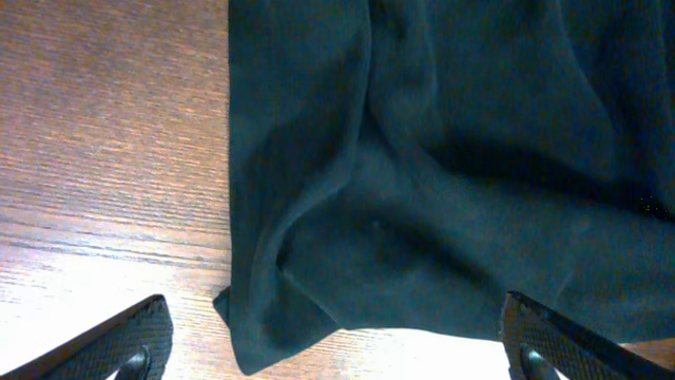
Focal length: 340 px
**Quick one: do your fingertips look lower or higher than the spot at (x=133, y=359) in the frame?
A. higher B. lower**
A.

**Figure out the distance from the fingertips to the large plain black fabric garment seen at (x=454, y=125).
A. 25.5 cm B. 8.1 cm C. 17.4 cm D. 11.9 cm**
D.

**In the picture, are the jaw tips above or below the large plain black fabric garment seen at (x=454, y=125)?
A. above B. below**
B.

